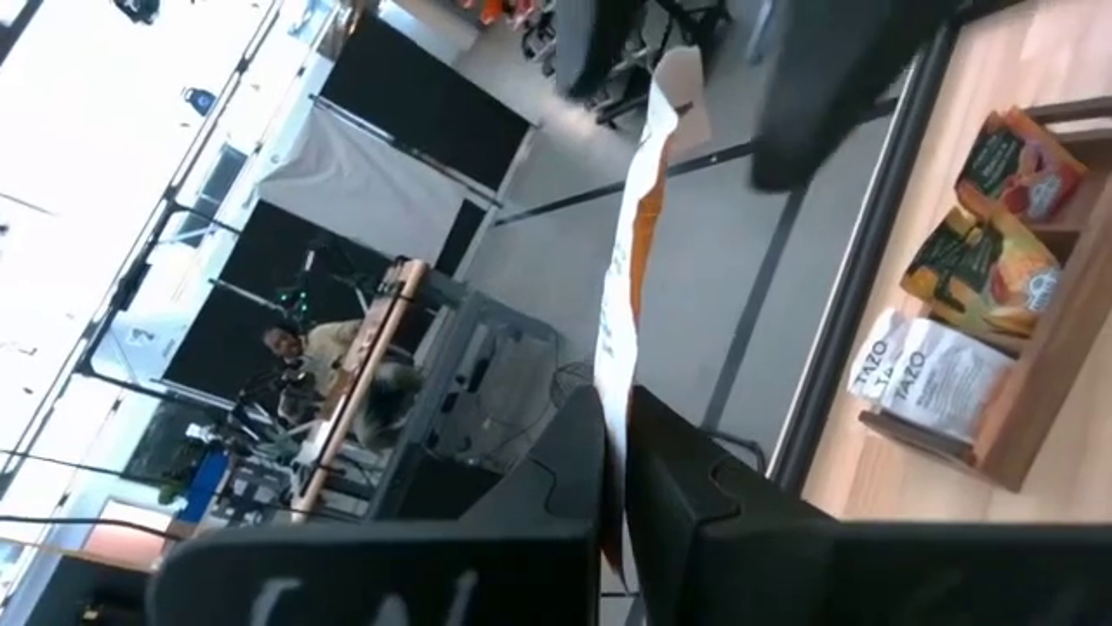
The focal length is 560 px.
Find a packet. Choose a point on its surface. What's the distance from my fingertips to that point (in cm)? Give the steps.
Where the fingertips would meet: pixel (612, 416), depth ≈ 11.0 cm
Packet: pixel (982, 272), depth ≈ 35.5 cm
Forward = object depth − fingertip depth = 35.5 − 11.0 = 24.5 cm
Right of the fingertips ≈ 25.9 cm
Down from the fingertips ≈ -4.8 cm
Total distance = √(forward² + right² + down²) = √(24.5² + 25.9² + (-4.8)²) = 36.0 cm
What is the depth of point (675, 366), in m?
2.095
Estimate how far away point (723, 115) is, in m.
2.616
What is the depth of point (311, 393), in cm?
342.3
